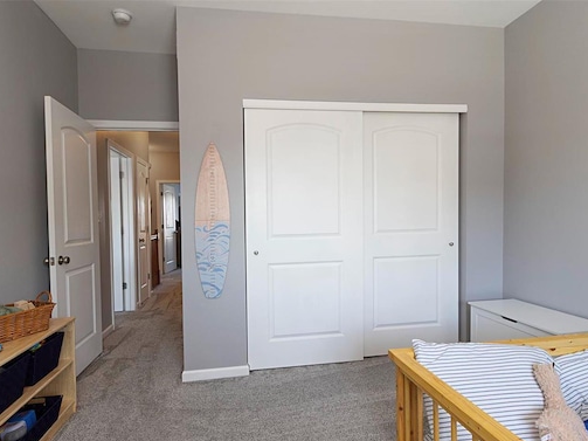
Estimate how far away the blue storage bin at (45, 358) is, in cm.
191.1
